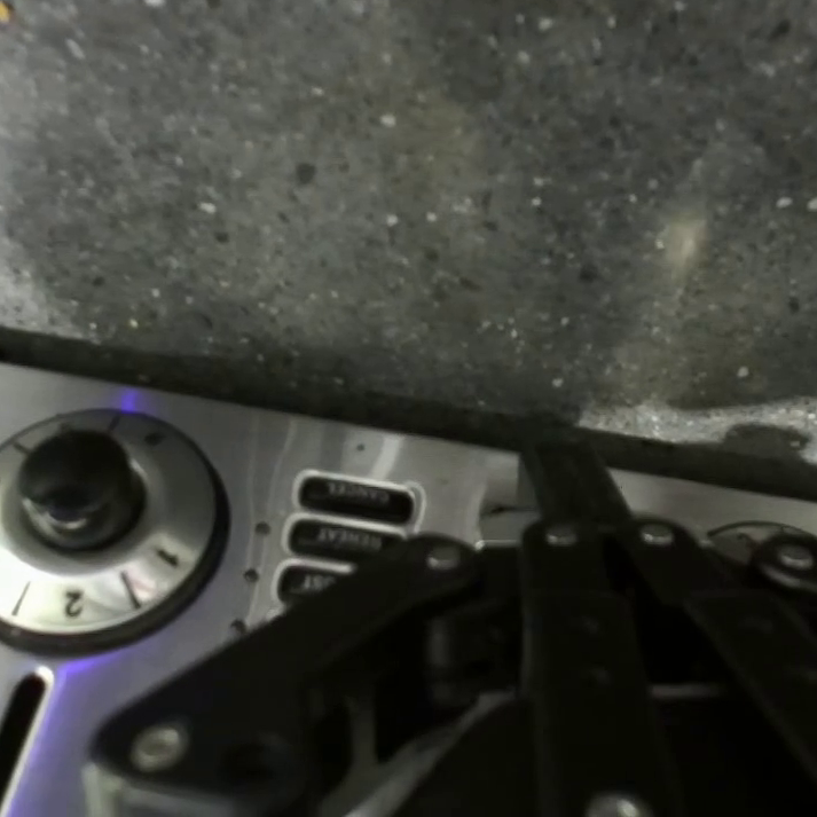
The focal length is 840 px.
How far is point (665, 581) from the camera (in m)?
0.115
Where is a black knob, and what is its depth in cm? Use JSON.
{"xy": [78, 482], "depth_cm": 14.7}
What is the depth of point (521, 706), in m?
0.093
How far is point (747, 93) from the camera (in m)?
0.129
